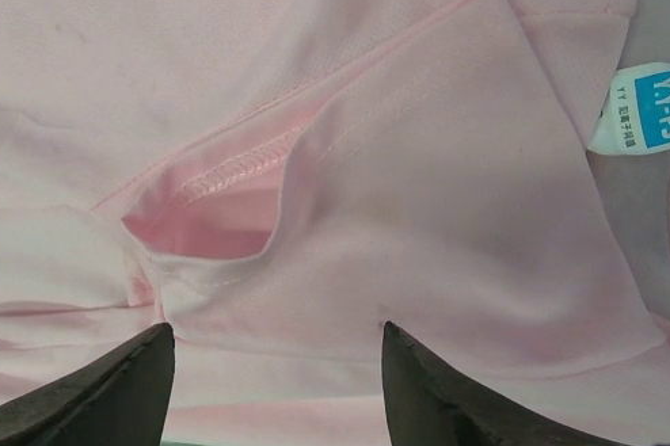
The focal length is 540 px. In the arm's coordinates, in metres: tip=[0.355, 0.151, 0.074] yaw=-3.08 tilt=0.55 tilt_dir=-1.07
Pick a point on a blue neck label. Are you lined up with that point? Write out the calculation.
Blue neck label: pixel (650, 109)
Going straight down, the gripper lands at: (323, 262)
Offset right in the picture ≈ 0.100 m
Offset up in the picture ≈ 0.059 m
Picture right, in the arm's axes = (cos(yaw), sin(yaw)) = (cos(-3.08), sin(-3.08)) = (-0.998, -0.062)
Picture up, in the arm's axes = (-sin(yaw), cos(yaw)) = (0.062, -0.998)
Move = offset right · picture right + offset up · picture up = 0.100 · (-0.998, -0.062) + 0.059 · (0.062, -0.998) = (-0.096, -0.065) m
Goal = tip + move = (0.355, 0.151) + (-0.096, -0.065) = (0.259, 0.086) m
Length of the move = √((-0.096)² + (-0.065)²) = 0.116 m
Lined up (within 0.02 m)? 0.116 ≥ 0.02, so no
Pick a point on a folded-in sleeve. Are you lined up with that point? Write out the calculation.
Folded-in sleeve: pixel (419, 220)
Going straight down, the gripper lands at: (323, 262)
Offset right in the picture ≈ 0.035 m
Offset up in the picture ≈ 0.019 m
Picture right, in the arm's axes = (cos(yaw), sin(yaw)) = (cos(-3.08), sin(-3.08)) = (-0.998, -0.062)
Picture up, in the arm's axes = (-sin(yaw), cos(yaw)) = (0.062, -0.998)
Move = offset right · picture right + offset up · picture up = 0.035 · (-0.998, -0.062) + 0.019 · (0.062, -0.998) = (-0.034, -0.021) m
Goal = tip + move = (0.355, 0.151) + (-0.034, -0.021) = (0.321, 0.130) m
Length of the move = √((-0.034)² + (-0.021)²) = 0.040 m
Lined up (within 0.02 m)? 0.040 ≥ 0.02, so no
